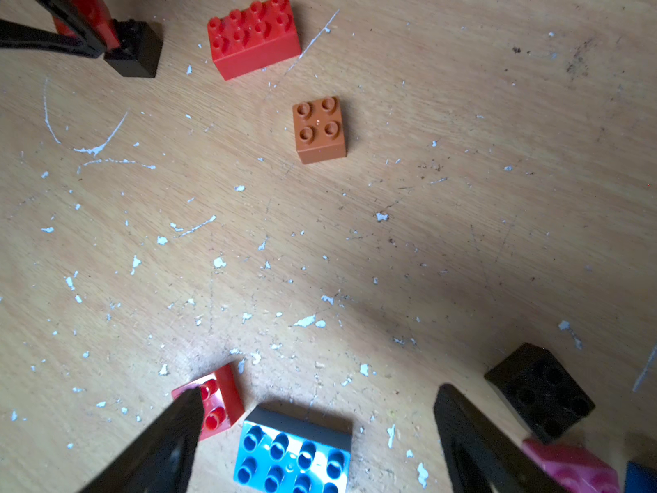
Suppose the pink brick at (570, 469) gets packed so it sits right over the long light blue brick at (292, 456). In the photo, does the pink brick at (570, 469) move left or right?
left
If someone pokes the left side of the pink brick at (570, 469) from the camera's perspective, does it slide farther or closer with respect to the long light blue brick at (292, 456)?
farther
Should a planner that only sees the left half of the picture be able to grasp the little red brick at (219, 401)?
yes
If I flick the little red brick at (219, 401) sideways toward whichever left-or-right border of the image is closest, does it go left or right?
left
